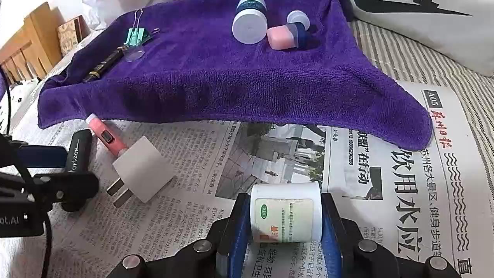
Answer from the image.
The white roll at [286, 213] — how wide is it in reality in centimetres?
Answer:
3.1 cm
How far from the camera would you say the pink pen is in centimetres?
Answer:
14.1 cm
